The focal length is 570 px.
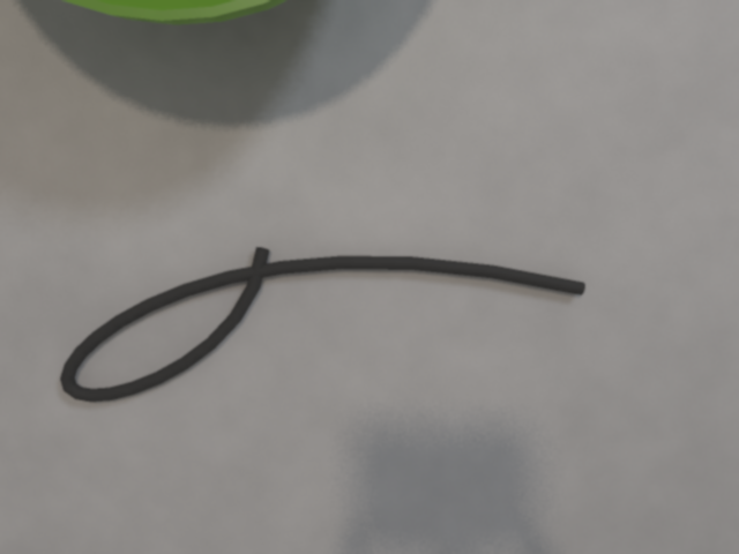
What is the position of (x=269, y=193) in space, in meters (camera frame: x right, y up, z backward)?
(-0.045, 0.038, -0.256)

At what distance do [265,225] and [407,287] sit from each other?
2.80 inches

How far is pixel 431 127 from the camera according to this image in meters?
0.251

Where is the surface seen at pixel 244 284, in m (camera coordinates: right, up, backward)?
(-0.058, -0.003, -0.263)

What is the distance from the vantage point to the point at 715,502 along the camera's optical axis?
0.942 ft

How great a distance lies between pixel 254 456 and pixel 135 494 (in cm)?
6.3

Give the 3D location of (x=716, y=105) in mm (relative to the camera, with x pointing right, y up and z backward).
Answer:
(153, 75, -251)

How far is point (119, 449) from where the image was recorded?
27.8 centimetres

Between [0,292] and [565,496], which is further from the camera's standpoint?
[565,496]

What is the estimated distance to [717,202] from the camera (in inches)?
10.19

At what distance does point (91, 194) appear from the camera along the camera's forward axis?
255 millimetres

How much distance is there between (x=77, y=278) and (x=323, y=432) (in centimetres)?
13.5

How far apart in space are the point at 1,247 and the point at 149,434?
0.110 meters

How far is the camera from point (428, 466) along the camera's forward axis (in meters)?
0.282

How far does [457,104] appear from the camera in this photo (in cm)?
24.9

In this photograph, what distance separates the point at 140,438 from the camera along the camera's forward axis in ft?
0.908

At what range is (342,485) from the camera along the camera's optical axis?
0.928ft

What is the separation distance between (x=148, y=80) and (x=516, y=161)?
0.541ft

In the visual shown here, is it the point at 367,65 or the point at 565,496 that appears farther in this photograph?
the point at 565,496

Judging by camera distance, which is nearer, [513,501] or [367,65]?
[367,65]

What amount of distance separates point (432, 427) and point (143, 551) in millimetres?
159
